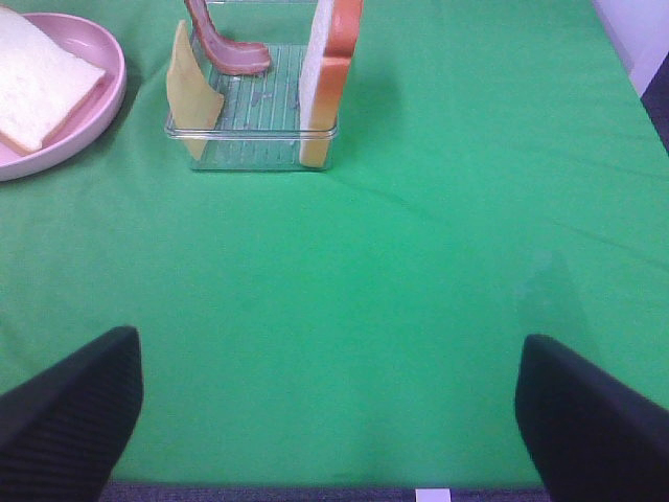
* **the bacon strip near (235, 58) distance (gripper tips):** 44.5cm
